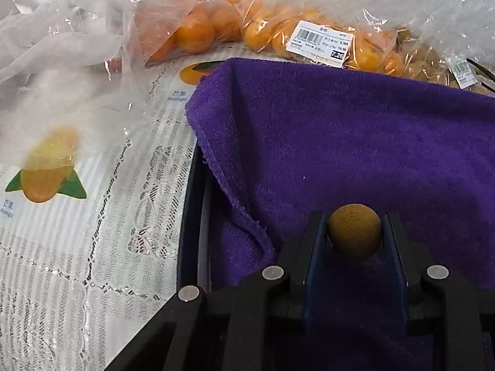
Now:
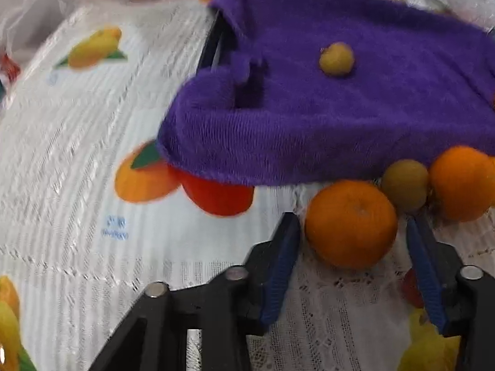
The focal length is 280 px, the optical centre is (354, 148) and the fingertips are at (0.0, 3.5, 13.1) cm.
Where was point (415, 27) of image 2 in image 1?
[466, 118]
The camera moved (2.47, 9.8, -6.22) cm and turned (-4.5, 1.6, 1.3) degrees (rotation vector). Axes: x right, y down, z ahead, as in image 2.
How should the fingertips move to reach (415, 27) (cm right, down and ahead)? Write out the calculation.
Same point in image 1: (466, 118)
Lens distortion: too large to triangulate
Depth ~ 31.2 cm
Right of the camera ~ 7.4 cm
Down from the camera ~ -14.8 cm
From the fingertips = (right, down, depth) - fingertips = (7.4, -14.8, 31.2) - (0.0, 3.5, 13.1) = (7.4, -18.3, 18.1) cm
Between the fingers? no
